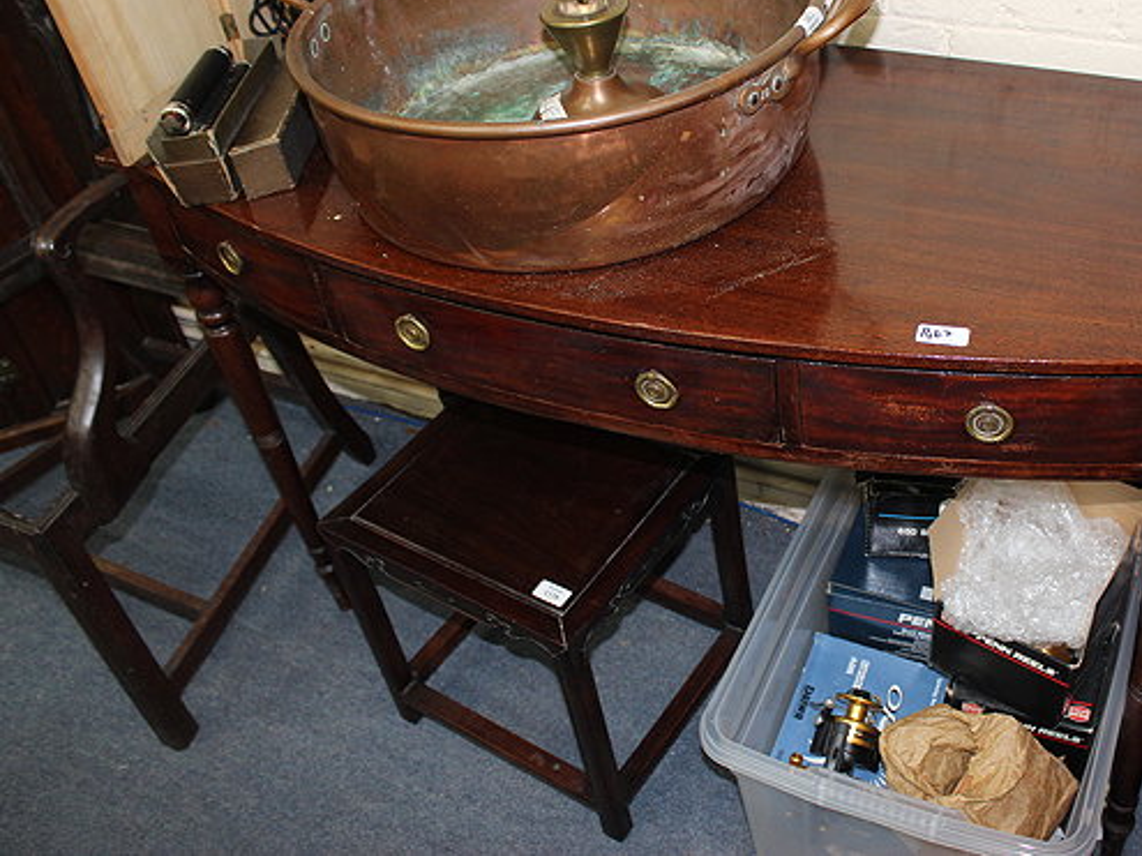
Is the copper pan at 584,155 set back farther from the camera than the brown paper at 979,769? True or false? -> false
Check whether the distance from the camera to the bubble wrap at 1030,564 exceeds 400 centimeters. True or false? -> false
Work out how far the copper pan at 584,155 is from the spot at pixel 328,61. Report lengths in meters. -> Approximately 0.403 meters.
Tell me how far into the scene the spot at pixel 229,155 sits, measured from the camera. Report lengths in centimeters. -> That's 191.4 centimeters.
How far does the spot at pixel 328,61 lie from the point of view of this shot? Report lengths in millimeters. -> It's about 1933 millimeters away.
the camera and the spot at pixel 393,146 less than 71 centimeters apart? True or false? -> false
